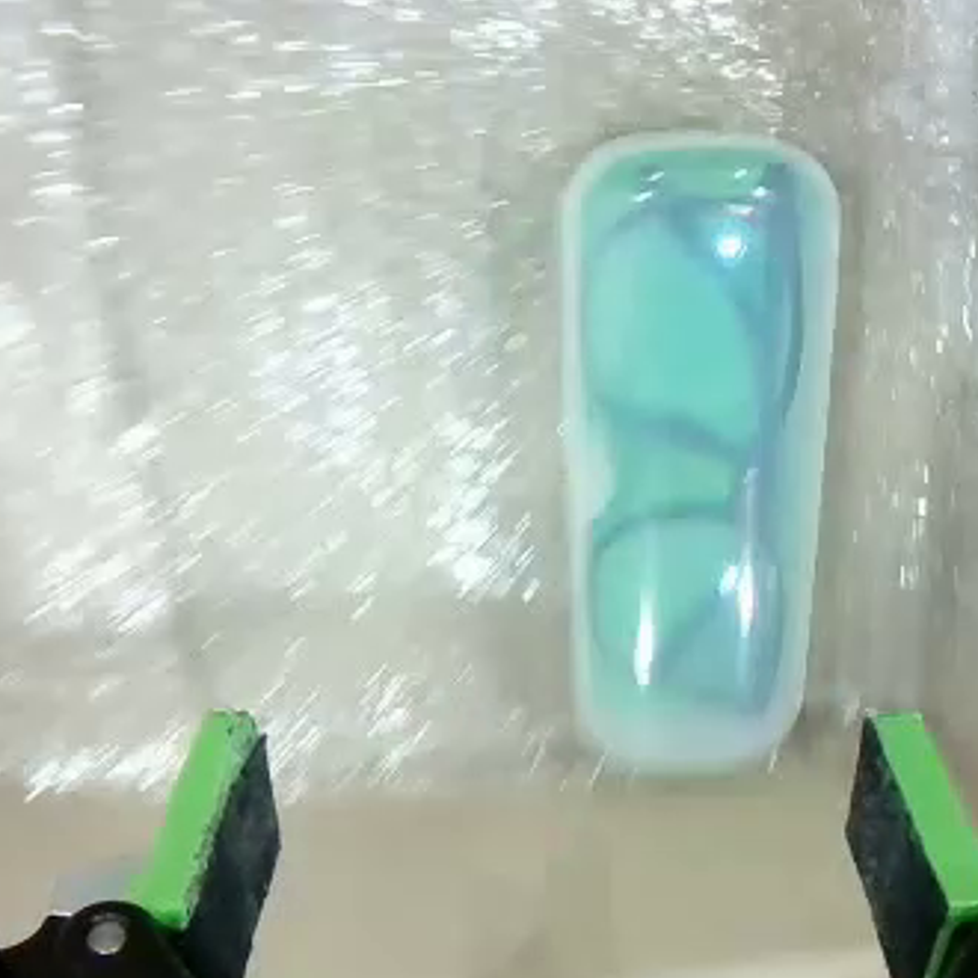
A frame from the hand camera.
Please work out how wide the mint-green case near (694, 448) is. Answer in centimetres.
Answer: 5.9 cm
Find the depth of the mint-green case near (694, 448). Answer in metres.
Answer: 0.237 m
